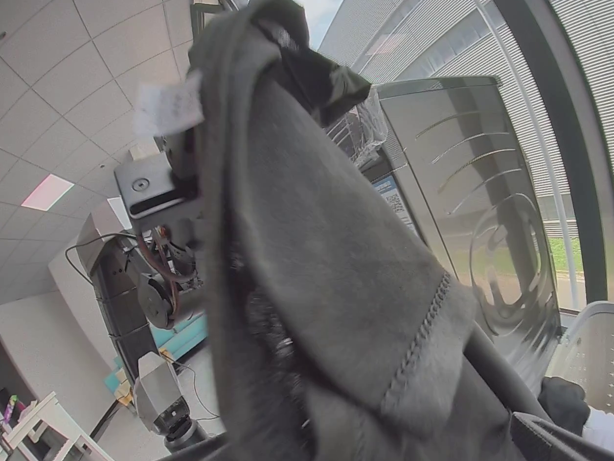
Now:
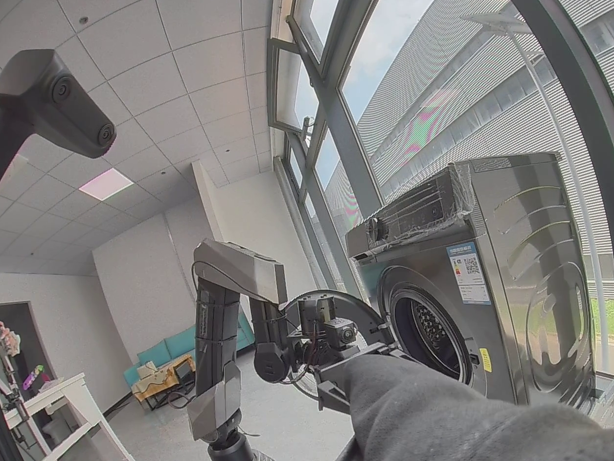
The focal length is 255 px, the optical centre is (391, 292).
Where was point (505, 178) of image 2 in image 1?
[430, 101]
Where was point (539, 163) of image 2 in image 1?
[476, 86]
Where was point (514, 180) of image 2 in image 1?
[444, 103]
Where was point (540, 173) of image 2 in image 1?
[478, 97]
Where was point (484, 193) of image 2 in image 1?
[400, 118]
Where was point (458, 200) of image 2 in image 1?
[367, 129]
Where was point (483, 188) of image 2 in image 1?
[399, 113]
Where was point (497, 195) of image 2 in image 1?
[418, 120]
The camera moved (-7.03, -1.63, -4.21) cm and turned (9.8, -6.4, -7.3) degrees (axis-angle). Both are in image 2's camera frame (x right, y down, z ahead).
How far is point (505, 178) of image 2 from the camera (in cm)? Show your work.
Match in image 1: (430, 101)
Lens distortion: too large to triangulate
Depth ≈ 38.3 cm
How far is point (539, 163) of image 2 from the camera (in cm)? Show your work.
Match in image 1: (476, 86)
Lens distortion: too large to triangulate
Depth ≈ 42.2 cm
